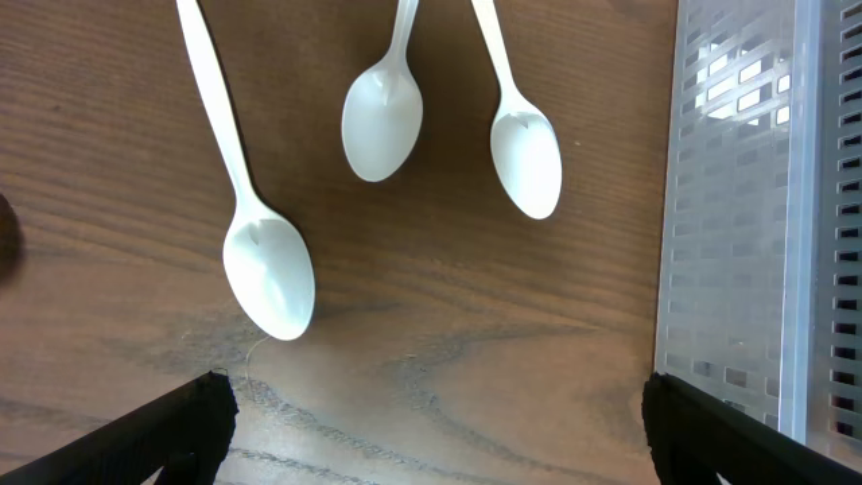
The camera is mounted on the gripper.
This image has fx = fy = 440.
[INFO] tool tip to the close spoon at (267, 262) (centimeters): 13.0
